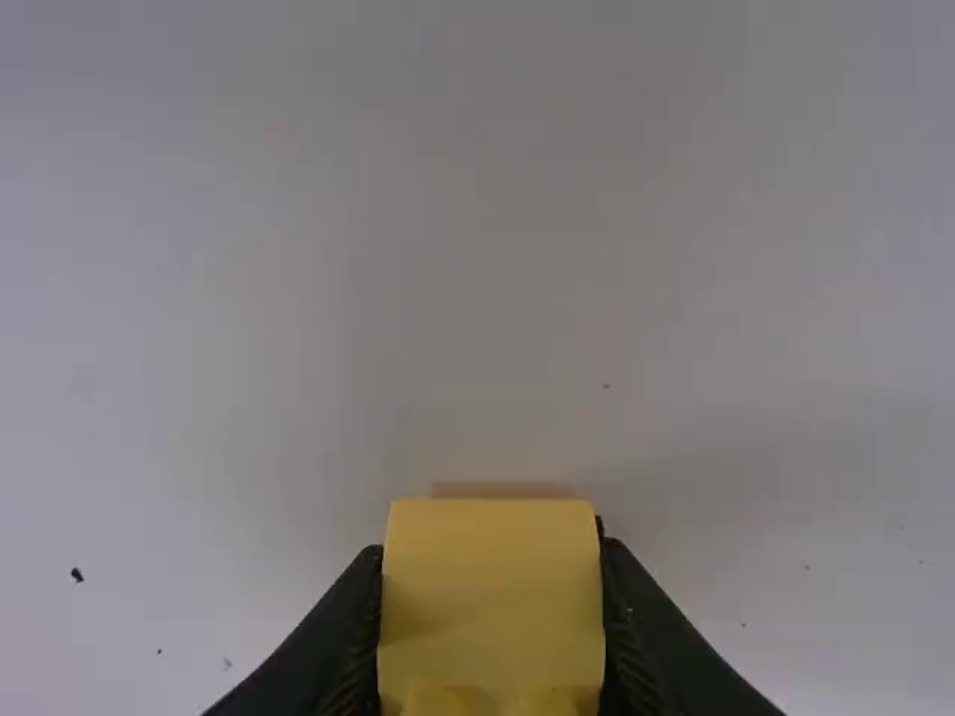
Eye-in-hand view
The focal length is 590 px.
How far does the yellow block lie from the point of view of this shot? Use centimeters.

8 centimeters

